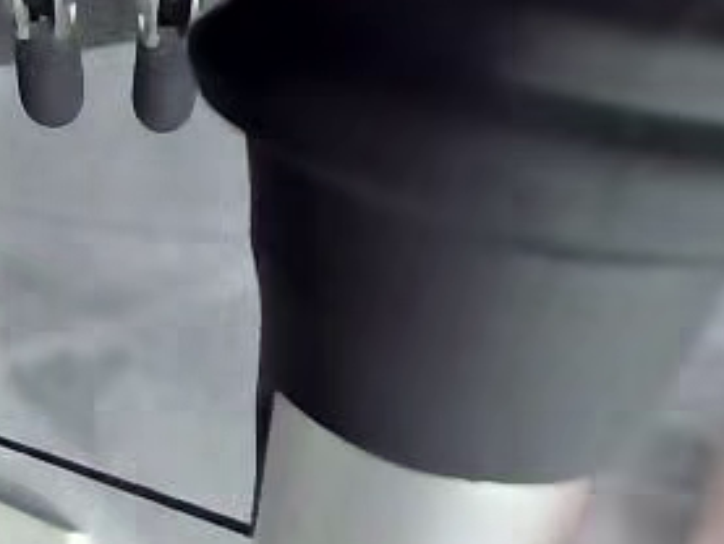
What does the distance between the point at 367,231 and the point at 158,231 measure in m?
0.307

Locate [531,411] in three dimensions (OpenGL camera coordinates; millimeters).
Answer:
(14, -12, -75)

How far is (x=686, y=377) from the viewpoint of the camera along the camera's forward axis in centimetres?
24.0

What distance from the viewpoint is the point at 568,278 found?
0.067m

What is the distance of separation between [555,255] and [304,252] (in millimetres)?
21

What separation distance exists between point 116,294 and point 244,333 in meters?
0.082

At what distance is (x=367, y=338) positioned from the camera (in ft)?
0.238

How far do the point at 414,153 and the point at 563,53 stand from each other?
0.039 feet

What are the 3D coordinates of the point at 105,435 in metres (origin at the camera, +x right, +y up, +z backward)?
(-0.122, -0.078, -0.364)

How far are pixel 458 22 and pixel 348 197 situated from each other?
16mm

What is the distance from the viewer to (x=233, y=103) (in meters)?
0.070

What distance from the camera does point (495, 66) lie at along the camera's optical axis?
2.29 inches

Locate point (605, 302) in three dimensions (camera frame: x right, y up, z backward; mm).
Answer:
(19, -2, -69)

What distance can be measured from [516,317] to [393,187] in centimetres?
1.5

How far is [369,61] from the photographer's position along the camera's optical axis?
60mm

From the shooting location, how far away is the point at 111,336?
36.7 centimetres

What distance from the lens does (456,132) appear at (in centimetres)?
5.9

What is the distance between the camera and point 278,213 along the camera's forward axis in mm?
71
